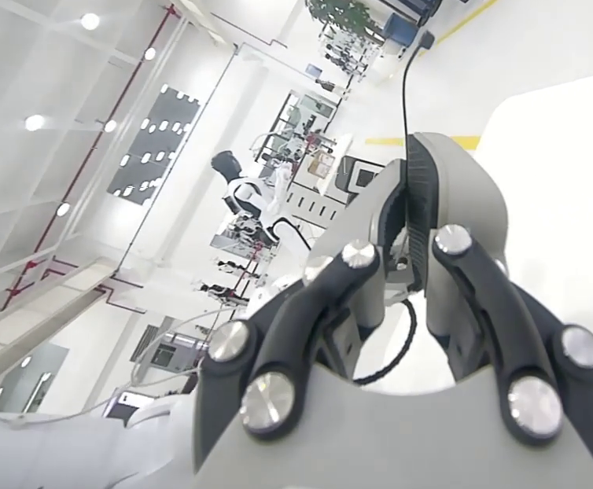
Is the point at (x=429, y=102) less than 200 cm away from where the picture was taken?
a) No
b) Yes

a

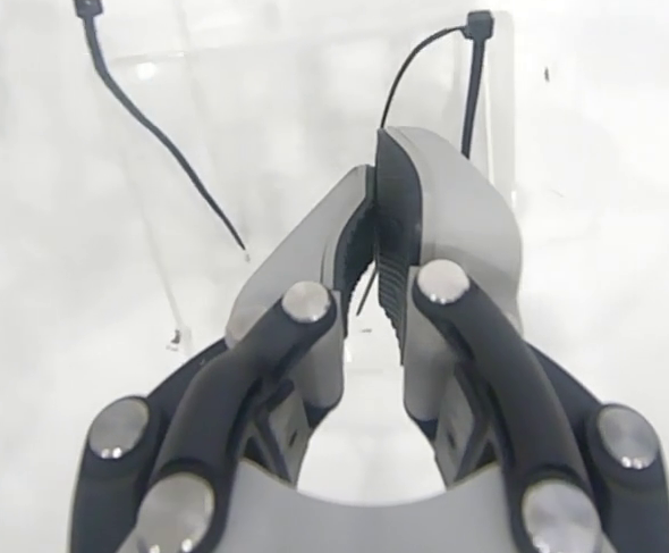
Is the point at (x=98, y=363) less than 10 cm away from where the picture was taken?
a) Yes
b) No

b

